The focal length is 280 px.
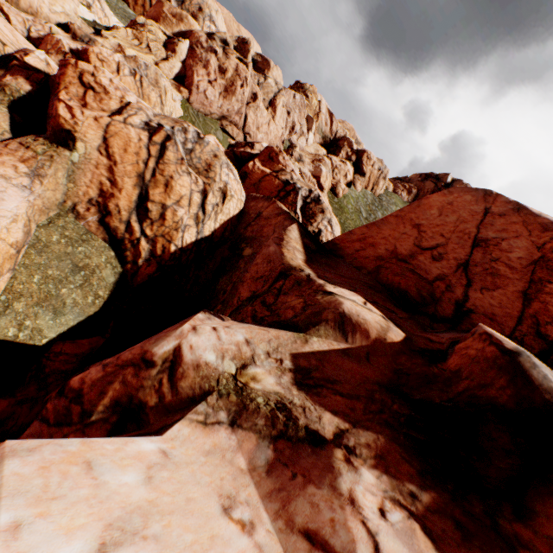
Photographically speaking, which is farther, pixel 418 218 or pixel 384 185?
pixel 384 185

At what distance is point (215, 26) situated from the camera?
71312 mm

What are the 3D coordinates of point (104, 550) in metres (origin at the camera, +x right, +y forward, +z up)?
(-1.92, 3.10, -3.08)

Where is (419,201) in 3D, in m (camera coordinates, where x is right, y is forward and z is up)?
(10.99, 21.25, 5.74)

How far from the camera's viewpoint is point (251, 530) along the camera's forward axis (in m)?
4.50

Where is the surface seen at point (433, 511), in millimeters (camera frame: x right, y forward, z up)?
(3164, 5578, -4750)

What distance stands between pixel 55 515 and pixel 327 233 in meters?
23.8

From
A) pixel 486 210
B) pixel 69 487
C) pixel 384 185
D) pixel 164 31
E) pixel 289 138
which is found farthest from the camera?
pixel 384 185

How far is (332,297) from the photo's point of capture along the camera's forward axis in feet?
37.9

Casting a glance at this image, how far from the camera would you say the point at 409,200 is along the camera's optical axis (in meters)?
61.4

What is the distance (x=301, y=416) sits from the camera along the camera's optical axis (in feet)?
23.1

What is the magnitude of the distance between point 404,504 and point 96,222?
649 inches

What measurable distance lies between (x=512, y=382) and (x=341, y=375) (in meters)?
4.66

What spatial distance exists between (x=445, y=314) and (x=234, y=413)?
611 inches

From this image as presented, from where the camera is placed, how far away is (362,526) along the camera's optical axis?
15.6ft

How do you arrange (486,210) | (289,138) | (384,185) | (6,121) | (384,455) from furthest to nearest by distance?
1. (384,185)
2. (289,138)
3. (486,210)
4. (6,121)
5. (384,455)

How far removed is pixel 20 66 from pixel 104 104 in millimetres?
4396

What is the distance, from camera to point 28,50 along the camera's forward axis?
51.2 feet

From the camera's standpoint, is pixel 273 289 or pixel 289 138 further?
pixel 289 138

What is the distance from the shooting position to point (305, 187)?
24859 millimetres

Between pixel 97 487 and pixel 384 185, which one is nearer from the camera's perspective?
pixel 97 487

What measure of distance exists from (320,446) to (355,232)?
1822 centimetres

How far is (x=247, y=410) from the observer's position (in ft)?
22.6
